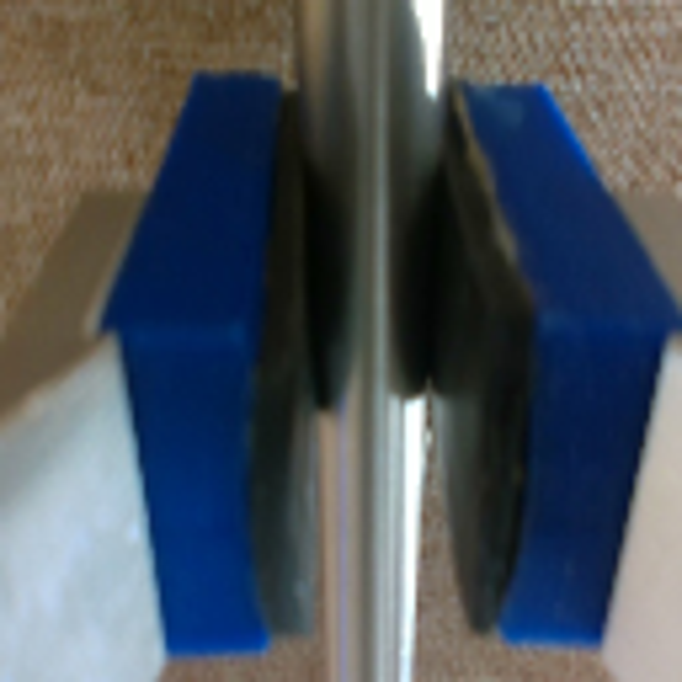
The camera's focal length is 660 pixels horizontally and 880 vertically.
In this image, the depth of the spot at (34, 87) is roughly 264 mm.
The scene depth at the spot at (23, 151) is 274 mm.
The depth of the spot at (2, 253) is 283 mm.
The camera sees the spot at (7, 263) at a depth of 285 mm.
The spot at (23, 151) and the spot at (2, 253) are 34 mm apart.
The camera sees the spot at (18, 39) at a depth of 255 mm.
